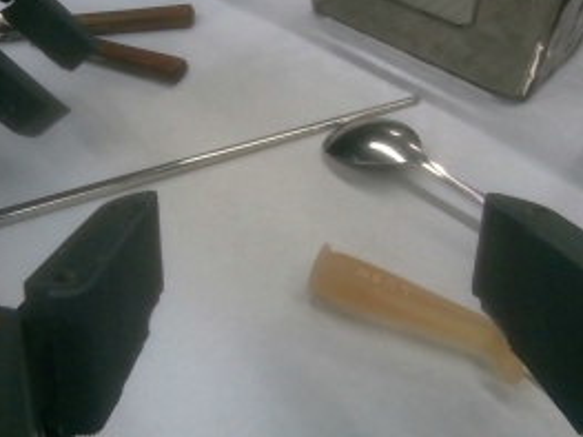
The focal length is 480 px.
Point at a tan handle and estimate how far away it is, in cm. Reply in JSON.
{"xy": [355, 285], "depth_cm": 17.8}
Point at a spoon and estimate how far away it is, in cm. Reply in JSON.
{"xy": [377, 143], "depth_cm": 23.0}
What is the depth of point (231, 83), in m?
0.284
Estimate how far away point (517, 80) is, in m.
0.236
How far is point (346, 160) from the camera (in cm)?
23.2
